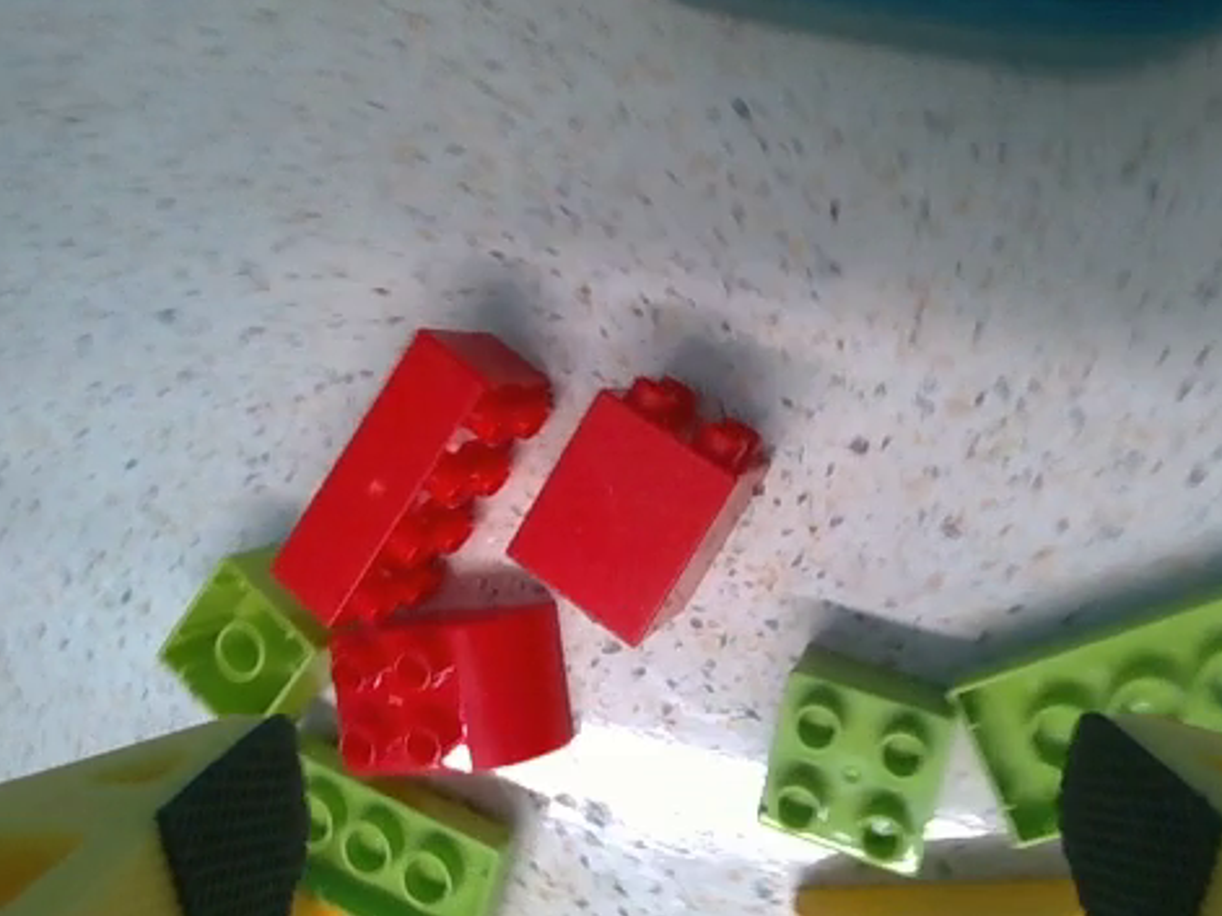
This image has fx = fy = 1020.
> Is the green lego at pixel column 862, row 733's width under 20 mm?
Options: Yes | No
No
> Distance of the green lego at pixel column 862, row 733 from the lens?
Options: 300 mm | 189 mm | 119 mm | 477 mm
189 mm
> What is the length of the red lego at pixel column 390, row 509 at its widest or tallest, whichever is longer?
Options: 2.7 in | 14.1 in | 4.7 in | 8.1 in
2.7 in
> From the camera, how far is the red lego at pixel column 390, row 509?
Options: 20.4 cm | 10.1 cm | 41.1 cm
20.4 cm
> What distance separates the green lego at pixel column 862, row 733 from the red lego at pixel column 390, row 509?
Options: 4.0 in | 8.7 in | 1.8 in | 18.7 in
4.0 in
